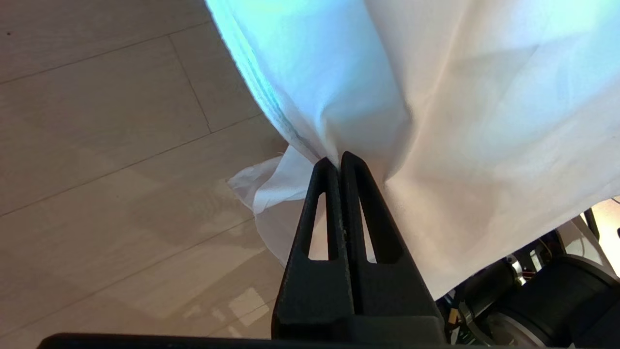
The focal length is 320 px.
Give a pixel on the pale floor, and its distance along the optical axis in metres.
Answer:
(107,145), 0.607 metres

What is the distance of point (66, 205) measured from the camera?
1.937 ft

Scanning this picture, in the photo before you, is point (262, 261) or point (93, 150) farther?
point (262, 261)

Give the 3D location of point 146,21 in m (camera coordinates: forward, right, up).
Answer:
(0.605, -0.321, 0.304)

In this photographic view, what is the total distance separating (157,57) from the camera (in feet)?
2.03

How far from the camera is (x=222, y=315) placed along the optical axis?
742mm

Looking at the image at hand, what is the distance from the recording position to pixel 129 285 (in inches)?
25.89

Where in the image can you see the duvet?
(435, 121)

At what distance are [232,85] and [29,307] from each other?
0.59 metres

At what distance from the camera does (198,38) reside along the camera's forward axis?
0.64 meters

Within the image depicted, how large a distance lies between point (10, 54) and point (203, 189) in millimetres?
400

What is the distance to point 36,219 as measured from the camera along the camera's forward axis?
1.875 feet

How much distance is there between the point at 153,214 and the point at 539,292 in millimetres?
724

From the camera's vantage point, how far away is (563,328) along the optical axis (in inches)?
17.53

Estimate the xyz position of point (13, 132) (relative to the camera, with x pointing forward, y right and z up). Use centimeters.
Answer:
(54.9, -52.8, 8.0)

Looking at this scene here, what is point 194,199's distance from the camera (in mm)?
680

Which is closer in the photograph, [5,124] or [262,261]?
[5,124]

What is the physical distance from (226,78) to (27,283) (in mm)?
554
